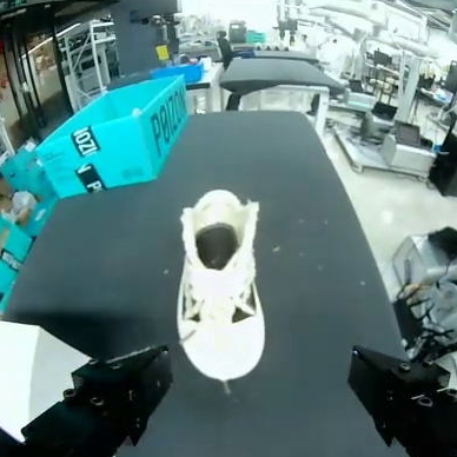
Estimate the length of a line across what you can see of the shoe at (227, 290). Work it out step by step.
Real size ≈ 8.1 cm
Edge pixels: (179, 290), (257, 290)
Size in the image = 257 - 179 = 78 px
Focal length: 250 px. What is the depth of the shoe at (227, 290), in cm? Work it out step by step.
Depth = focal length * real size / size in the image = 250 * 8.1 / 78 = 26.0 cm
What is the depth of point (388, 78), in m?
2.239
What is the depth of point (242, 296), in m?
0.250
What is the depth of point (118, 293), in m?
0.314
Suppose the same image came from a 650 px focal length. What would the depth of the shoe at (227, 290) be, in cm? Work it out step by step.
Depth = focal length * real size / size in the image = 650 * 8.1 / 78 = 67.5 cm
